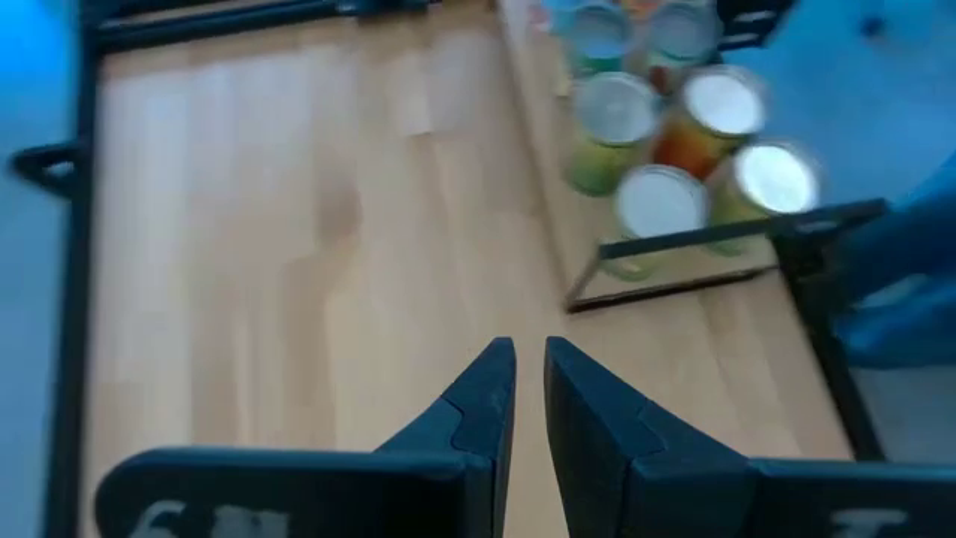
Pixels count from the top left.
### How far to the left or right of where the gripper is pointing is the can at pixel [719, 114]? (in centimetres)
right: 18.3 centimetres

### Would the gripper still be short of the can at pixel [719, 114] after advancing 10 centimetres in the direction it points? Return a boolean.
true

